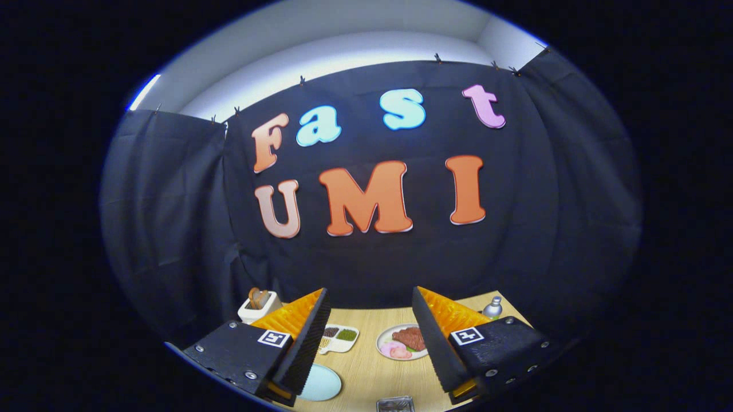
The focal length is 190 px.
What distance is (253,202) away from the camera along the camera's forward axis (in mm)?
935

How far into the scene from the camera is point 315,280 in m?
0.89

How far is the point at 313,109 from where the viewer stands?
761 mm

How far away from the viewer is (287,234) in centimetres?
89.1

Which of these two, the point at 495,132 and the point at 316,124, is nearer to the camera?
the point at 495,132

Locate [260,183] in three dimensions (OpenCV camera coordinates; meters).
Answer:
(-0.610, -0.186, 0.896)

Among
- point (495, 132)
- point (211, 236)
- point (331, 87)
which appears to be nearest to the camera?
point (495, 132)

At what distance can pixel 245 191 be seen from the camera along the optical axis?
0.94 metres

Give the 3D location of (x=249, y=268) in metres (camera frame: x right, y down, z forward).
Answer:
(-0.786, 0.406, 0.981)

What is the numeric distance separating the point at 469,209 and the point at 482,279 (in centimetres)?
39.3

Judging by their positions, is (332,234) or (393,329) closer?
(393,329)

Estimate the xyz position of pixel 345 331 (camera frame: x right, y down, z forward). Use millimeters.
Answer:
(-97, 501, 561)

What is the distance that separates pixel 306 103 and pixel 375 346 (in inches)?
48.92

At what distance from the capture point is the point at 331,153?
2.514 ft

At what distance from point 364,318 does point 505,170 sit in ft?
3.01

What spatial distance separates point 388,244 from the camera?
76.6 centimetres

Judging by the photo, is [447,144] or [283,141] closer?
[447,144]

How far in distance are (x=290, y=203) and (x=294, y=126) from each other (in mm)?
449

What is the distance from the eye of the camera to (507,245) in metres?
0.66

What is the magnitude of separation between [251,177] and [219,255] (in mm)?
625

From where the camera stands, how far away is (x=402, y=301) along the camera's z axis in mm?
793

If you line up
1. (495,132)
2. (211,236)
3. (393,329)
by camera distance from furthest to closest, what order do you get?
(211,236)
(495,132)
(393,329)

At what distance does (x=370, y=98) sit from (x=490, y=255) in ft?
3.14
